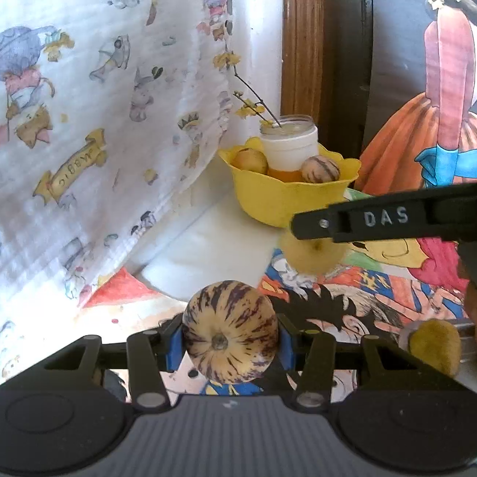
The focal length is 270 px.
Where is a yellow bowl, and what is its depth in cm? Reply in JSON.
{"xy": [272, 201], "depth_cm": 36.1}
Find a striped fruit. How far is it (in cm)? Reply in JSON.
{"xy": [229, 328], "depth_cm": 11.4}
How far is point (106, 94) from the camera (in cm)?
16.5
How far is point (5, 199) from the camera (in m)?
0.12
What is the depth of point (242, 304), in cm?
11.7
